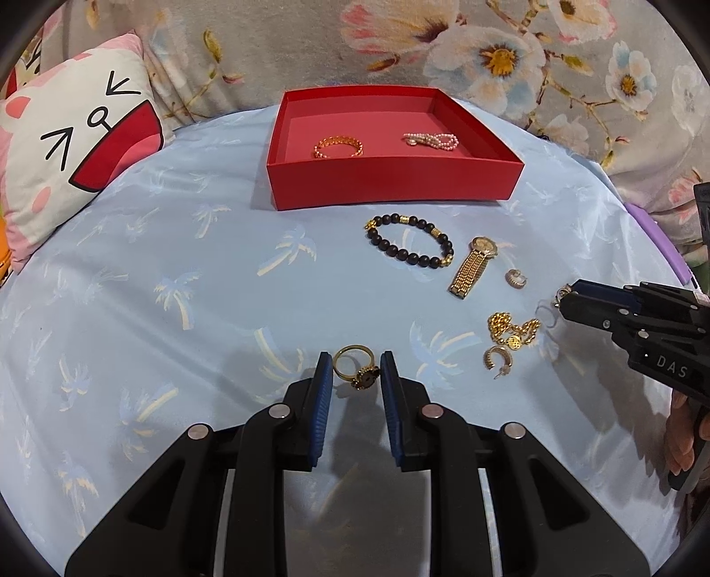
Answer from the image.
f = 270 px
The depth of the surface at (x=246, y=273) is 0.18 meters.
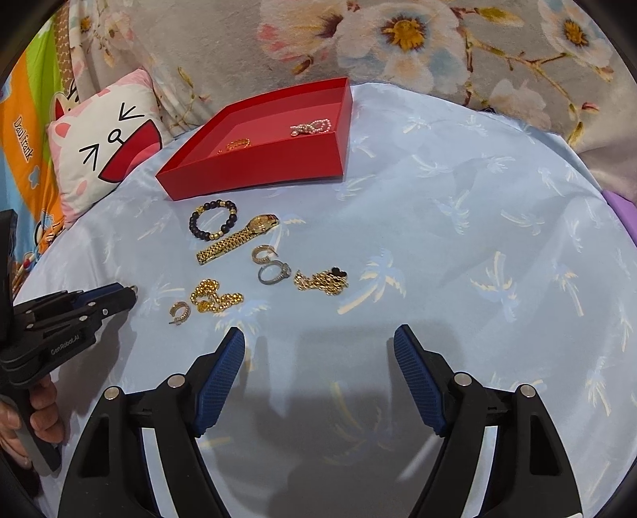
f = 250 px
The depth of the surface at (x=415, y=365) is 0.09 meters.
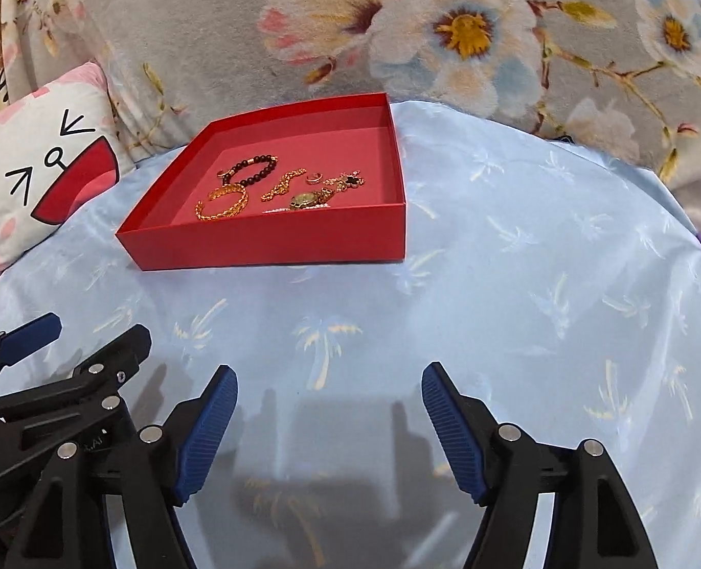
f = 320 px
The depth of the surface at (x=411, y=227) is 0.26 meters.
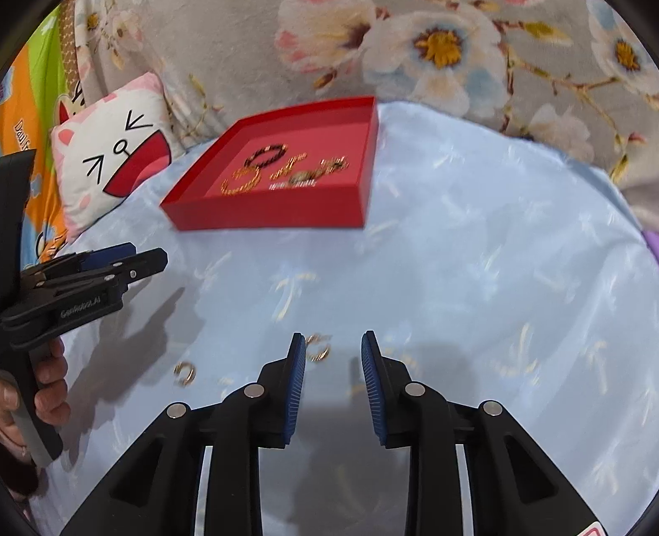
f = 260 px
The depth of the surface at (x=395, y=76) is 0.31 meters.
